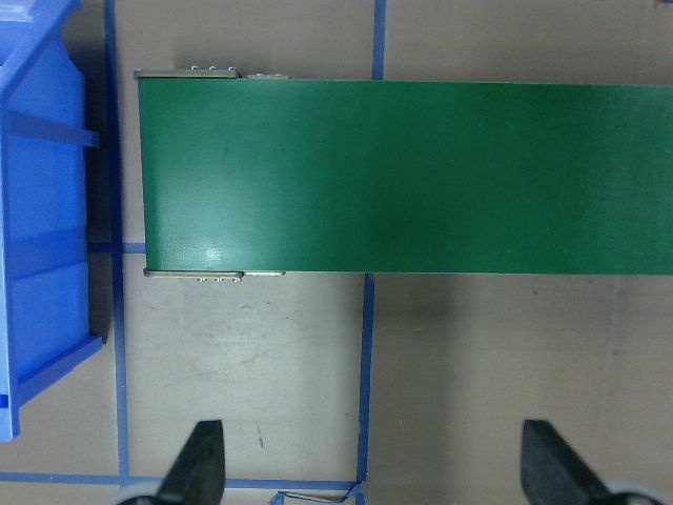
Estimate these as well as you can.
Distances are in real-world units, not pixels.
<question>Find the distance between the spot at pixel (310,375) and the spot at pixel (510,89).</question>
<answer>31.0 centimetres.</answer>
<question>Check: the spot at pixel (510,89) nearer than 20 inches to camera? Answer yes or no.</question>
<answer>Yes.</answer>
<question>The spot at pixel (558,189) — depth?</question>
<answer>38.8 centimetres.</answer>
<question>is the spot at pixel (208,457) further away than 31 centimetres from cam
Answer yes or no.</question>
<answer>No.</answer>
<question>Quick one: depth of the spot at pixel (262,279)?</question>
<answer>46.4 centimetres.</answer>
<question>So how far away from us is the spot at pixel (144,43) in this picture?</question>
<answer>43.3 centimetres.</answer>
